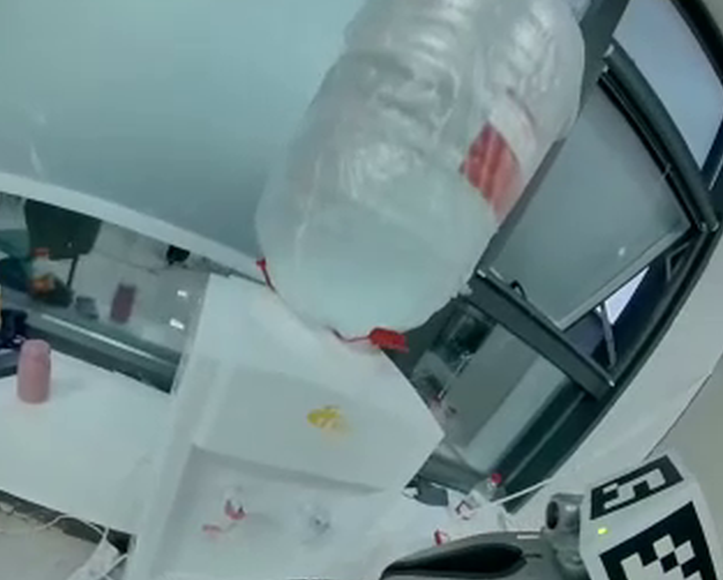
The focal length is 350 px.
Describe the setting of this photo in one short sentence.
It is an indoor space with white surfaces and dark-framed glass panels.
How far off is the dispenser located at x=278, y=440 from whoever took this picture? (in cm)
32.4 centimeters
What's the distance from my viewpoint to pixel x=456, y=380? (in cm)
148.0 centimeters
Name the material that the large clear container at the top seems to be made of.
Clear plastic
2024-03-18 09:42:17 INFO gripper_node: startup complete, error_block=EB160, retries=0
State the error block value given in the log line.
EB160
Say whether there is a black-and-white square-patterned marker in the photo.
Yes, at the lower right.
